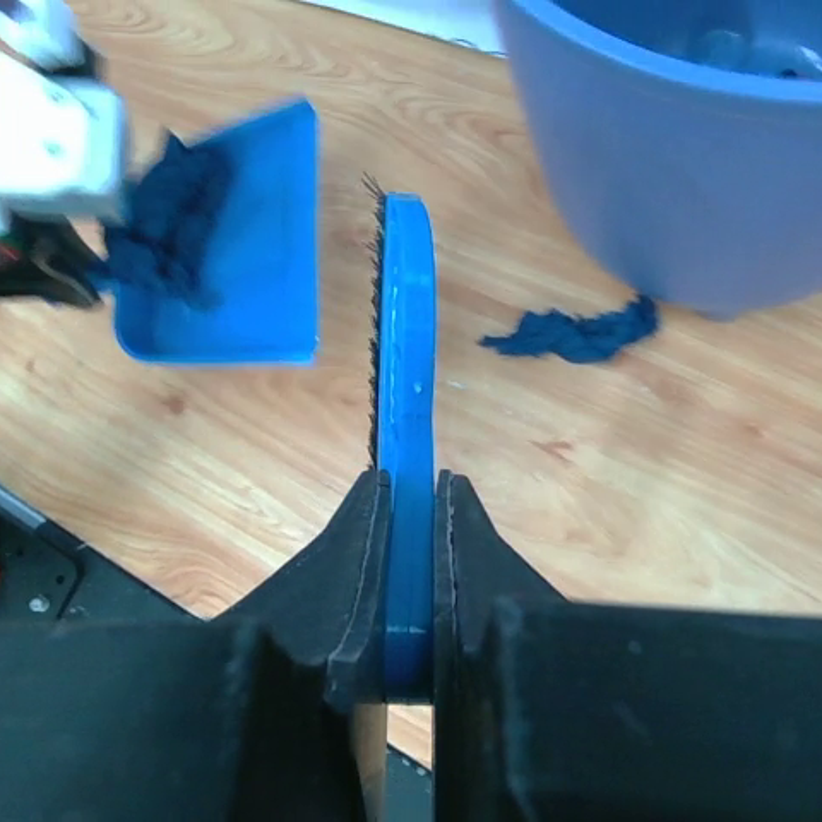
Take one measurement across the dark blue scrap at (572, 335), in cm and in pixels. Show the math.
Physical span ≈ 10.0 cm
Opposite edges: (491, 347), (659, 324)
Span in the image = √((659 − 491)² + (347 − 324)²) = 170 px
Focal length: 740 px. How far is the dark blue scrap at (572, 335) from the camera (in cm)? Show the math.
Depth = focal length × physical span ÷ span in the image = 740 × 10.0 ÷ 170 = 43.5 cm
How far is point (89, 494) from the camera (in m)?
0.52
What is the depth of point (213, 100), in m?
0.55
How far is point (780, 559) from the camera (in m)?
0.40
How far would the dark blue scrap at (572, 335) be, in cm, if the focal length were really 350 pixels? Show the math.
Depth = focal length × physical span ÷ span in the image = 350 × 10.0 ÷ 170 = 20.6 cm
